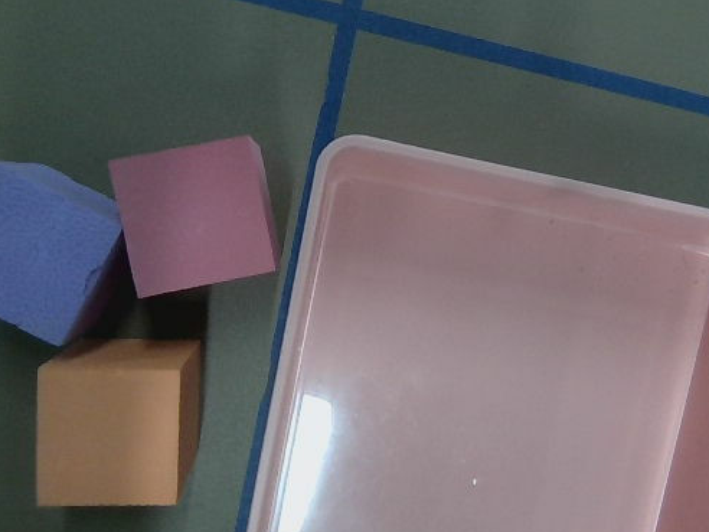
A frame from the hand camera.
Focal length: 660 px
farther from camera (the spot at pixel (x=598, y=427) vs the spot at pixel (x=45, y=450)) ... The spot at pixel (x=598, y=427)
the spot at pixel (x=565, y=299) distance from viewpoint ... 363mm
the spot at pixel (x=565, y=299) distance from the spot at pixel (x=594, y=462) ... 96mm
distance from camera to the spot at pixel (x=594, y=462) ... 374mm
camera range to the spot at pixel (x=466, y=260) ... 357mm
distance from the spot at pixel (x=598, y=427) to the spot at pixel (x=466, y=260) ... 124mm
